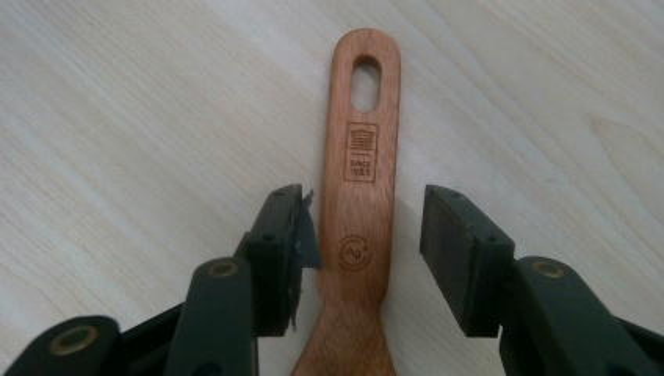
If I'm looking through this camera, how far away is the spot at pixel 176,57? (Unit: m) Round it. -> about 0.13 metres
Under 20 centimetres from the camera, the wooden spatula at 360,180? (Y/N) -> Y
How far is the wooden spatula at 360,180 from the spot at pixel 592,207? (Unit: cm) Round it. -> about 9 centimetres
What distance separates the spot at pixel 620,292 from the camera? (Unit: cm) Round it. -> about 13 centimetres
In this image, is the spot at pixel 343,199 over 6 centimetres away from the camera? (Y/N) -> Y
